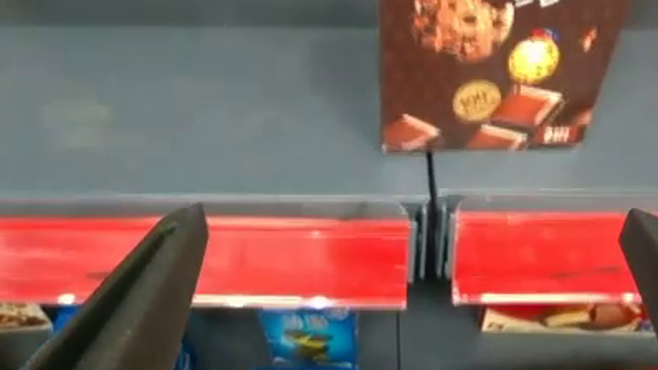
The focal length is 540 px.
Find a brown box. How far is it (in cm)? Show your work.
Pixel: (506, 45)
Edges: (379, 47), (614, 47)
Apparent size = 614 - 379 = 235 px
True size ≈ 9.1 cm
Distance from the camera = focal length · true size / apparent size = 540 · 9.1 / 235 = 20.9 cm
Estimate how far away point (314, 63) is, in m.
0.291
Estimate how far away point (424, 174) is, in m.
0.239
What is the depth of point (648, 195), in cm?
22.9
